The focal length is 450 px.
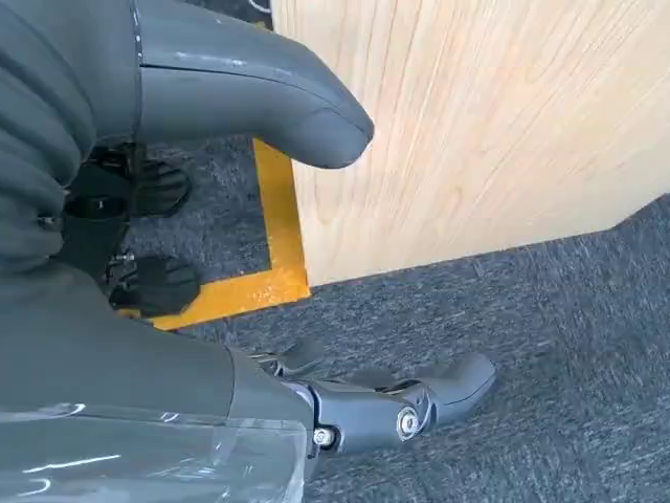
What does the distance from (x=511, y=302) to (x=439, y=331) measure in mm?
141

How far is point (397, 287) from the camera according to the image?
2.532 feet

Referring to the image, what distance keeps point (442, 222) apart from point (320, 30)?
385mm

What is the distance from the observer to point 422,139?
0.404 m

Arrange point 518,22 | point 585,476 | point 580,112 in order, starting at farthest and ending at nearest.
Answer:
point 585,476, point 580,112, point 518,22

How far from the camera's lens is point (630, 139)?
477 millimetres

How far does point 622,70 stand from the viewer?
1.176 ft

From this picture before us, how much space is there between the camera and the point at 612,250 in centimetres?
79.5

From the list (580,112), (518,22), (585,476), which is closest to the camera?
(518,22)

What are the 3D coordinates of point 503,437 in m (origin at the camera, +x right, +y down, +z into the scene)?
(0.268, 0.296, 0.696)

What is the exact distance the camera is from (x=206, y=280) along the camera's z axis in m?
0.777

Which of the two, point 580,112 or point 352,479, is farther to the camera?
point 352,479

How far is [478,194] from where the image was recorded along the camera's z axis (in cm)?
54.1

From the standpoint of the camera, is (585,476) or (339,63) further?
(585,476)

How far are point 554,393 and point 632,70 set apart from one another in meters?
0.537

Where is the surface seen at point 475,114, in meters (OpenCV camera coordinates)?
(0.121, -0.117, 0.381)

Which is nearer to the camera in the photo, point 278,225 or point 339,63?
point 339,63

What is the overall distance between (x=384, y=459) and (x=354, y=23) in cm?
62.2

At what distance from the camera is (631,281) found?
30.53 inches

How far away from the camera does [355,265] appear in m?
0.710

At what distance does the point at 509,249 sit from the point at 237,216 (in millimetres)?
489

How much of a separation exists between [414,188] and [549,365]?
44.6 cm

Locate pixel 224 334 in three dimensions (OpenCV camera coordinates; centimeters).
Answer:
(-17.7, 13.5, 75.0)
